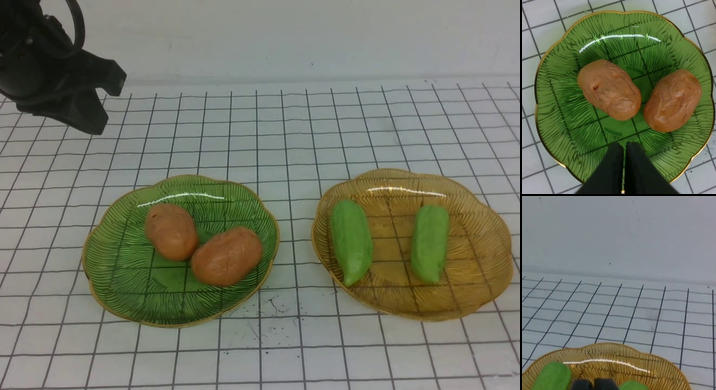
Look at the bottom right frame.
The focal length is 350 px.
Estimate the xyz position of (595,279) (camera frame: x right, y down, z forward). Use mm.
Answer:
(-55, -31, 825)

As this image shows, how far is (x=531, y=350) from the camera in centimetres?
58.7

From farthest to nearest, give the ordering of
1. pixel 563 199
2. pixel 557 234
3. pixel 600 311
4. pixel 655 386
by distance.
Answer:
pixel 557 234
pixel 563 199
pixel 600 311
pixel 655 386

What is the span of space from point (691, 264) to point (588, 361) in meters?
0.363

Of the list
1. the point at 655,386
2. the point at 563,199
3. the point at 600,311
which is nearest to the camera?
the point at 655,386

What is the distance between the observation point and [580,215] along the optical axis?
76.0 cm

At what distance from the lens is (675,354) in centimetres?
57.9

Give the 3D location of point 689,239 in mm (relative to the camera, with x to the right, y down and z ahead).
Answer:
(140, -108, 745)

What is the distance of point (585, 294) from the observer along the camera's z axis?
2.491ft

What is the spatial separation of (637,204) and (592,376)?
37.5 cm

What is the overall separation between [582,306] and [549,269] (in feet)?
0.604

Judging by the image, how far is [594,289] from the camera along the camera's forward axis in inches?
30.74

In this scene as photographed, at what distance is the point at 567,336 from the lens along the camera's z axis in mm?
621

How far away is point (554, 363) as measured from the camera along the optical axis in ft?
1.584

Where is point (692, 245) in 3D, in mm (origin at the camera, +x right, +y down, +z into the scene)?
(148, -96, 751)

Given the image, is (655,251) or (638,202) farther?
(655,251)

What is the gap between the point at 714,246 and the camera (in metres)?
0.743

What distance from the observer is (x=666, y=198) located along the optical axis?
0.708 meters

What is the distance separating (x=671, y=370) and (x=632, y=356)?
0.061 m

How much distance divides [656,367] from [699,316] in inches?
8.23

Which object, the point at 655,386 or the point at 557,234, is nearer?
the point at 655,386

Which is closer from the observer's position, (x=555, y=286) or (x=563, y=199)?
(x=563, y=199)

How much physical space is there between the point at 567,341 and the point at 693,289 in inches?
12.23
